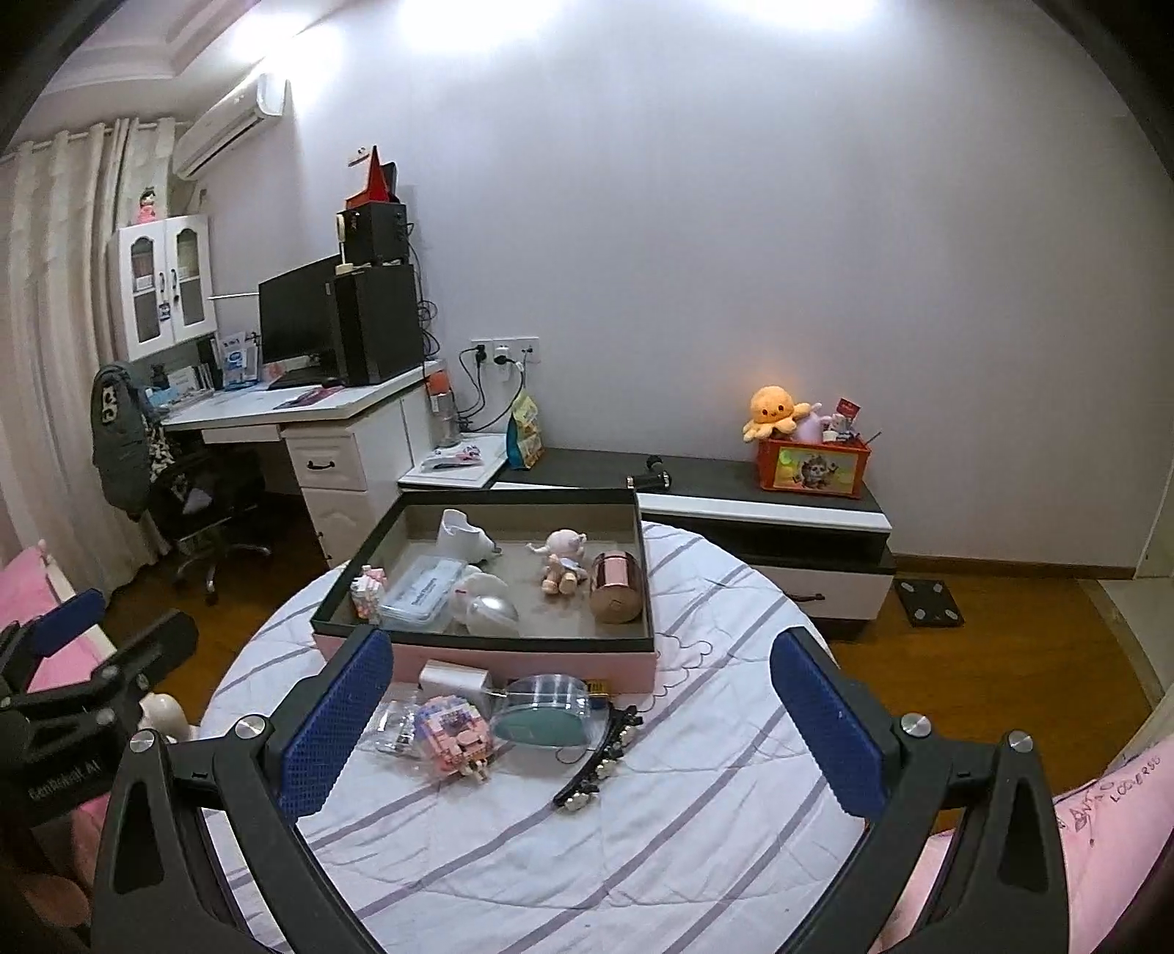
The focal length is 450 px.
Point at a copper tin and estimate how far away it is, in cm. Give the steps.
Pixel: (617, 588)
Opposite edges: (616, 552), (616, 624)
Apparent size = 624 - 552 = 72 px
Actual size ~ 6.5 cm
Distance from the camera = focal length * actual size / apparent size = 450 * 6.5 / 72 = 40.6 cm
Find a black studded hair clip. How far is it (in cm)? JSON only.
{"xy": [599, 764], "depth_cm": 26.2}
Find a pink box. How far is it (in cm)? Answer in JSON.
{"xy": [514, 661], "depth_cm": 31.3}
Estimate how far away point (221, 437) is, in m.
1.246
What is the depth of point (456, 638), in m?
0.310
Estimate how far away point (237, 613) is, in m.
1.374
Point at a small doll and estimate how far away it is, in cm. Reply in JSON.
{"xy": [562, 562], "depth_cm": 43.0}
